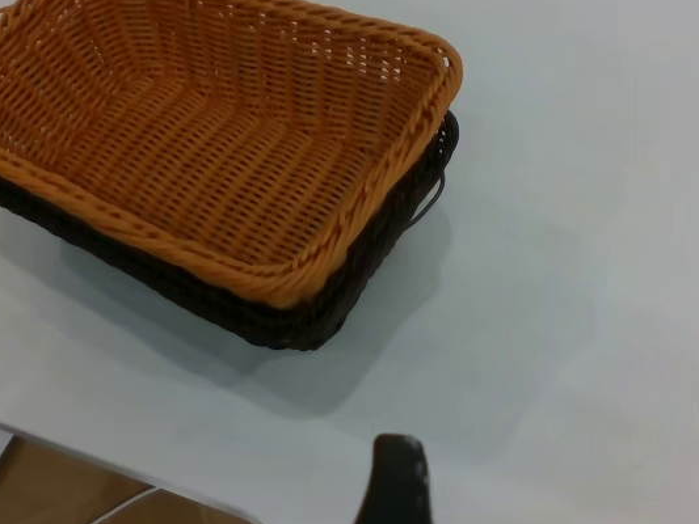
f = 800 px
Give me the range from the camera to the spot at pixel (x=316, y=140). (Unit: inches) The camera is separated from the spot at pixel (x=316, y=140) by 21.5 in.
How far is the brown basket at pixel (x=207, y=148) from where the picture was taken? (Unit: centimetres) The brown basket at pixel (x=207, y=148) appears at a camera distance of 55.0 cm.
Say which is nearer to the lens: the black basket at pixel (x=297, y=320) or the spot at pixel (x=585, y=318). Between the black basket at pixel (x=297, y=320) and the spot at pixel (x=585, y=318), the lens is nearest to the black basket at pixel (x=297, y=320).
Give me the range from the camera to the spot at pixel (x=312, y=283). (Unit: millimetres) The camera is separated from the spot at pixel (x=312, y=283) by 401 mm.
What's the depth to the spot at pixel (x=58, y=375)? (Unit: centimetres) The distance between the lens and the spot at pixel (x=58, y=375) is 51.8 cm.
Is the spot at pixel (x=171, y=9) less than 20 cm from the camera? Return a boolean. False
